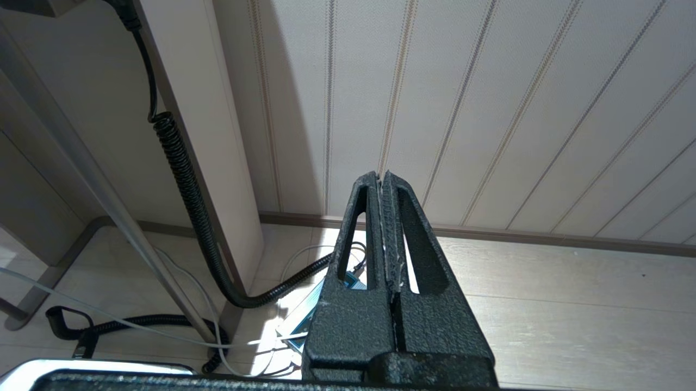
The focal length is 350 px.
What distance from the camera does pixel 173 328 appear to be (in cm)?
76.1

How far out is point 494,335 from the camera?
0.80 metres

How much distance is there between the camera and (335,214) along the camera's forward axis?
2.993 feet

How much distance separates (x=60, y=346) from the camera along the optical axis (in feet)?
2.39

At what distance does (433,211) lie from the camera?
84.7 cm

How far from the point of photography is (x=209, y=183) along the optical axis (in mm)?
530

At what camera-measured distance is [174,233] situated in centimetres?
93.3
